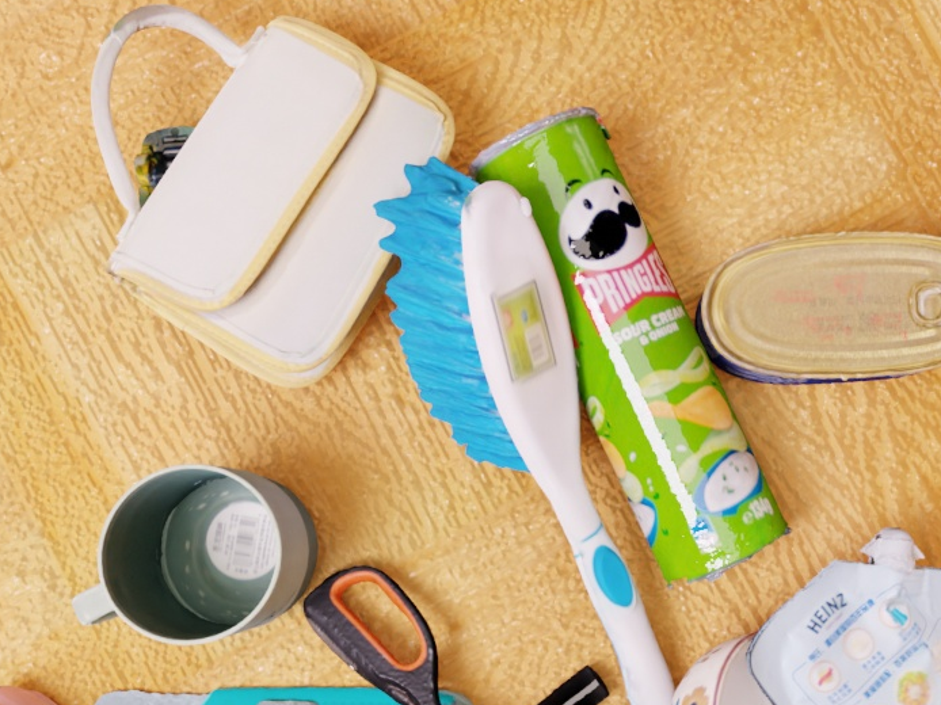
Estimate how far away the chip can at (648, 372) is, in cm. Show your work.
Opposite edges: (527, 126), (733, 566)
Actual size parallel to the image plane ≈ 24.4 cm
Size in pixels = √((733 − 527)² + (566 − 126)²) = 486 px
Focal length ≈ 1240 px
Depth = focal length × actual size ÷ size in pixels = 1240 × 24.4 ÷ 486 = 62.3 cm
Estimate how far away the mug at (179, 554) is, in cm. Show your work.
Opposite edges: (97, 554), (318, 554)
Actual size parallel to the image plane ≈ 10.8 cm
Size in pixels = 318 − 97 = 221 px
Depth = focal length × actual size ÷ size in pixels = 1240 × 10.8 ÷ 221 = 60.6 cm
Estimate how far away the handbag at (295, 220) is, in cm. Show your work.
Opposite edges: (90, 105), (392, 257)
Actual size parallel to the image plane ≈ 16.7 cm
Size in pixels = √((392 − 90)² + (257 − 105)²) = 338 px
Depth = focal length × actual size ÷ size in pixels = 1240 × 16.7 ÷ 338 = 61.3 cm
